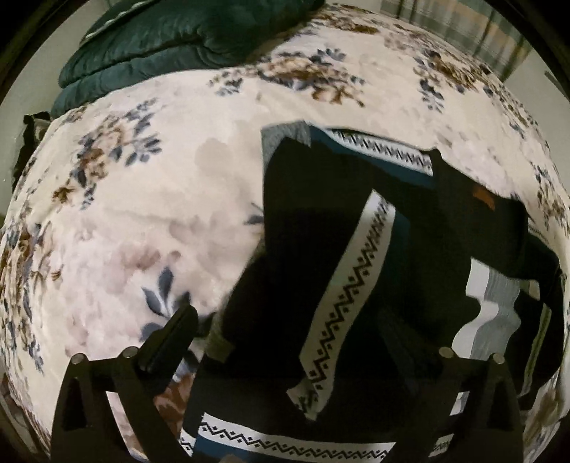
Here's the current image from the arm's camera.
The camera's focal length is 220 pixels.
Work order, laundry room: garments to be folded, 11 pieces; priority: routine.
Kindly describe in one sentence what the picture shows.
A rumpled dark garment with pale patterned bands lies on floral fabric near a dark green quilted item, while two black gripper fingers extend into view from the bottom.
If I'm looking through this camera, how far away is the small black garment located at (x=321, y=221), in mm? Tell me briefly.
It's about 162 mm away.
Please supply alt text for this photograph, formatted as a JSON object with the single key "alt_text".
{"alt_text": "A crumpled black garment with pale zigzag-patterned trim lying on floral bedding, with two dark gripper fingers in the foreground."}
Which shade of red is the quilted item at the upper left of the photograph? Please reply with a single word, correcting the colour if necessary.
Green
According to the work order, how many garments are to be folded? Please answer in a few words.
11 pieces
